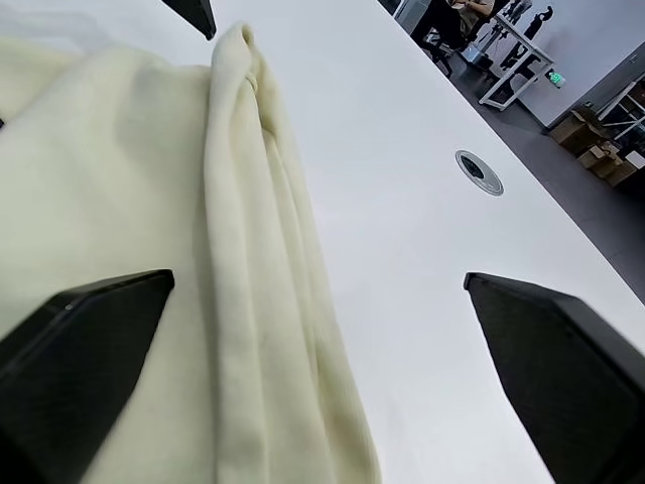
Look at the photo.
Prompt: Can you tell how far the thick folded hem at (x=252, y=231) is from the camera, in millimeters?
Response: approximately 109 millimeters

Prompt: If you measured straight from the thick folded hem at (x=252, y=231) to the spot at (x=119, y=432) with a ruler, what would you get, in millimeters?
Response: approximately 67 millimeters

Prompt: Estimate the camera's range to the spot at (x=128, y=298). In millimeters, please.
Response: approximately 73 millimeters

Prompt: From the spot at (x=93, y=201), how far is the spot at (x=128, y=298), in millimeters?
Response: approximately 44 millimeters

